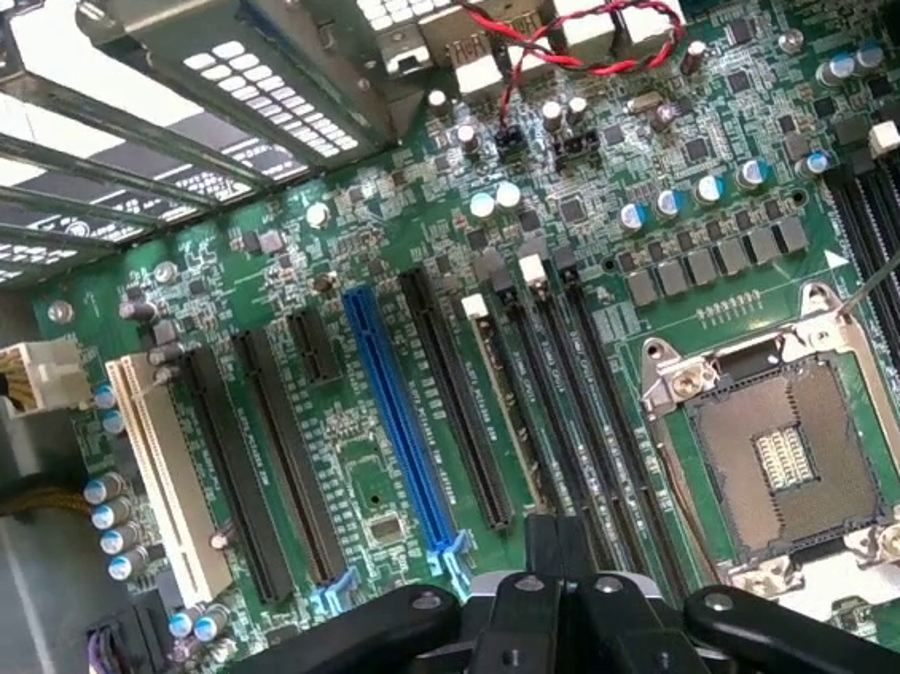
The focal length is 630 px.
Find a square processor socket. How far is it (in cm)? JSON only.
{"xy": [794, 483], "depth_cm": 20.7}
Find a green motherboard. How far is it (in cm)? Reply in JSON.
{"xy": [330, 284], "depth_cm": 21.7}
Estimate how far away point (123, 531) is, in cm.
21.5
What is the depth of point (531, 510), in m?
0.213
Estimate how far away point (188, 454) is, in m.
0.218
